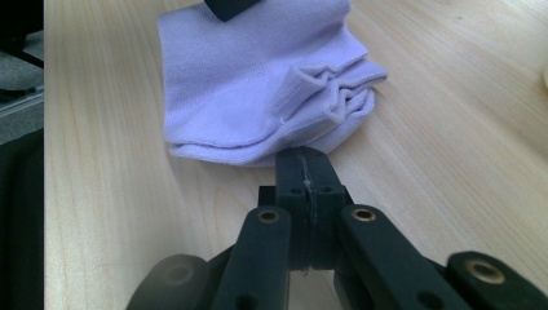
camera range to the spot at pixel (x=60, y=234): 11.4 centimetres
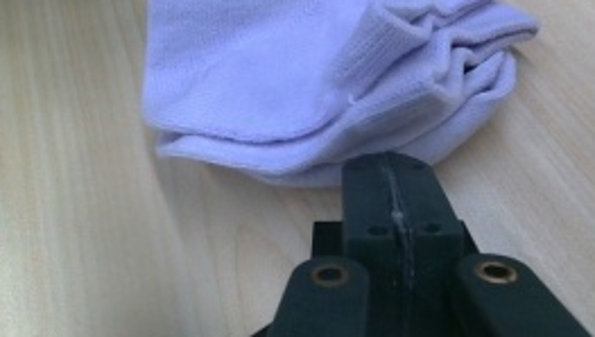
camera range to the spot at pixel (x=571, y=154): 11.5 centimetres
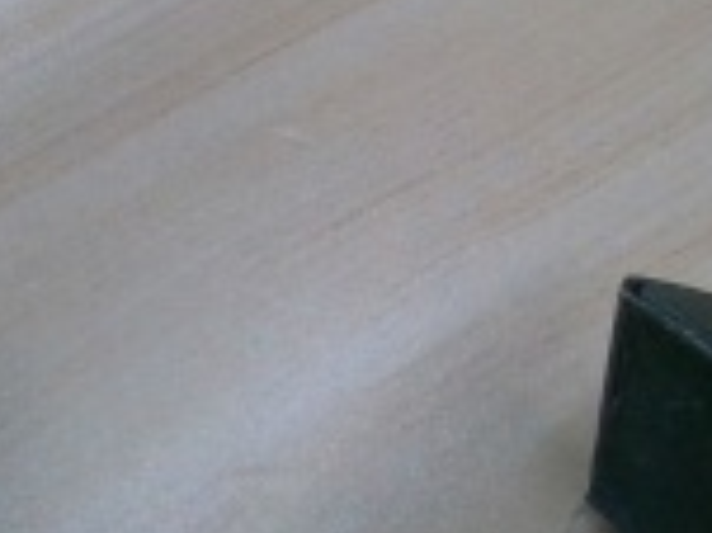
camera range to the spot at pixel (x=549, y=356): 12.0 centimetres
